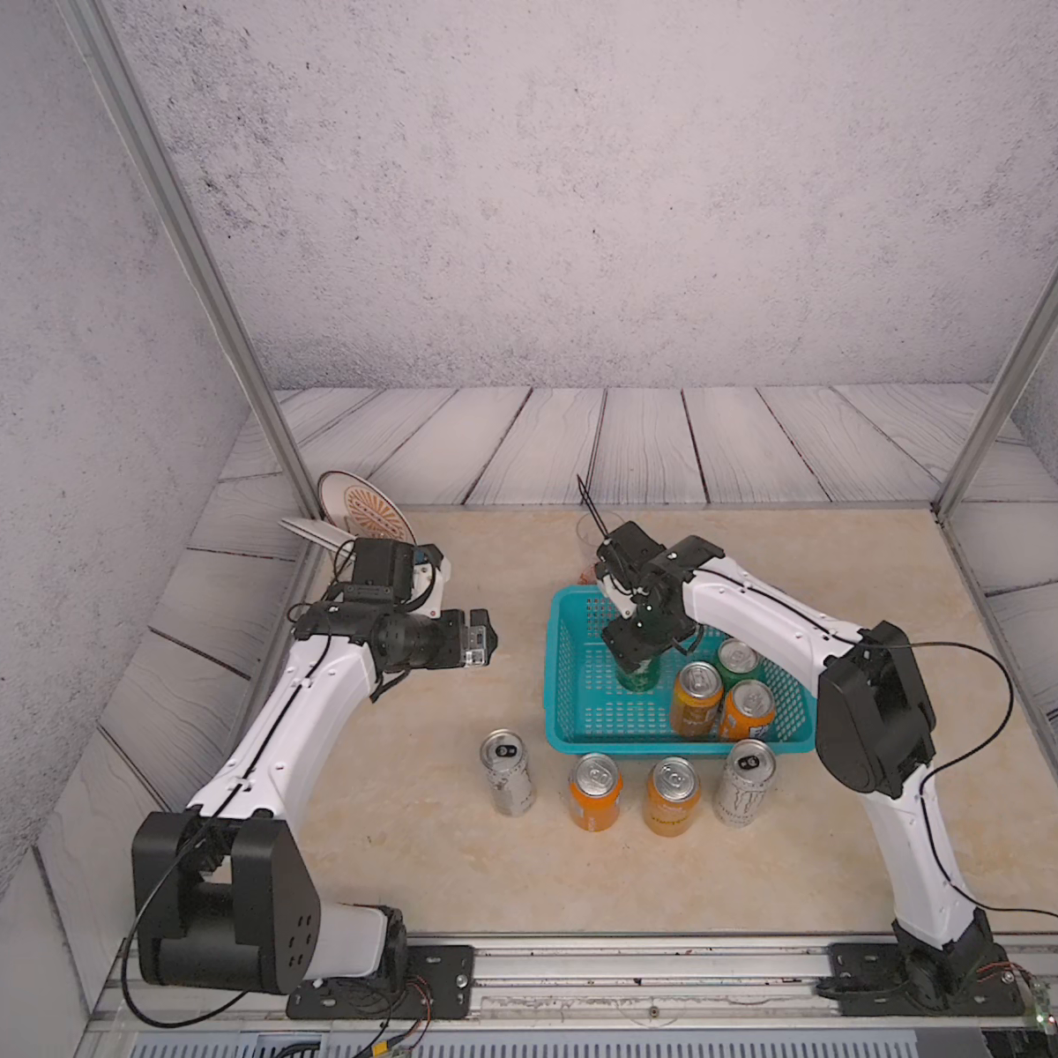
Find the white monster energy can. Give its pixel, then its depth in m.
(746, 778), 0.765 m
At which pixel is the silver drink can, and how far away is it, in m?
(503, 752), 0.779 m
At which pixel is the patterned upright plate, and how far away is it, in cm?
(348, 502), 105.9 cm
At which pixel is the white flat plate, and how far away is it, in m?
(316, 534), 0.920 m
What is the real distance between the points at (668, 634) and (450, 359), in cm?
55.7
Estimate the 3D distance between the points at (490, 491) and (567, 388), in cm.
27.3
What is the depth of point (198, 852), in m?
0.448
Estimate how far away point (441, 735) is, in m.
0.947
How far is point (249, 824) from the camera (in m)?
0.421
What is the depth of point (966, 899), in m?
0.635
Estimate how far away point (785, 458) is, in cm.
118.8
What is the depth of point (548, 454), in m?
1.179
